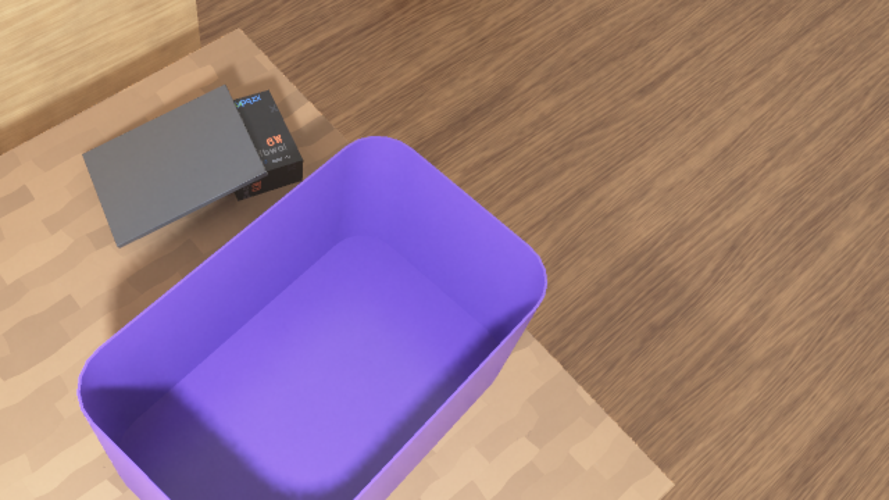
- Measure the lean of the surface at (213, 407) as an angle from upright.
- 90 deg
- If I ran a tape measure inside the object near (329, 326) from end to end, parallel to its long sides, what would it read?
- 0.336 m
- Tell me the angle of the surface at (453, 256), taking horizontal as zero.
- 90 deg
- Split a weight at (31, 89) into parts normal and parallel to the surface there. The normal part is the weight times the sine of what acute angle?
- 0 deg
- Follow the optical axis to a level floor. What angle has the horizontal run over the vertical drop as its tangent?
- 29 deg
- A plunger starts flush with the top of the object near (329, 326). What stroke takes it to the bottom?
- 0.175 m
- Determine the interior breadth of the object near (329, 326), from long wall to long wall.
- 0.209 m
